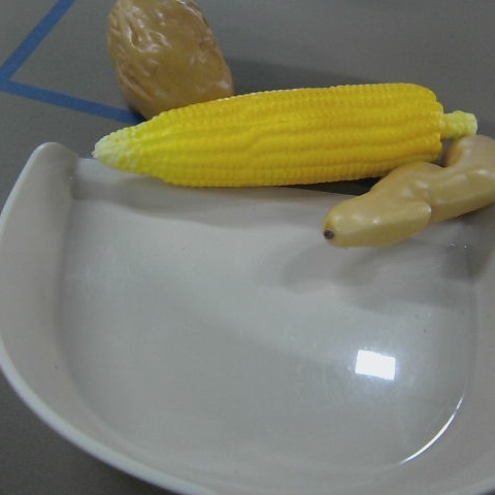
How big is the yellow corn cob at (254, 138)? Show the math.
Actual size ≈ 20.7 cm
Edges: (94, 150), (475, 123)
Size in the image = sqrt((475 - 94)^2 + (150 - 123)^2) = 382 px
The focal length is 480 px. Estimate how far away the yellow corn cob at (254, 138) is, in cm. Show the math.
Depth = focal length * actual size / size in the image = 480 * 20.7 / 382 = 26.0 cm
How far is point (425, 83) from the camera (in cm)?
33.4
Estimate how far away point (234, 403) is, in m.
0.197
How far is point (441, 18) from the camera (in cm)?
38.5
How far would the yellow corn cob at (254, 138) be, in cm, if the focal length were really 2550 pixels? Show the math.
Depth = focal length * actual size / size in the image = 2550 * 20.7 / 382 = 138.2 cm
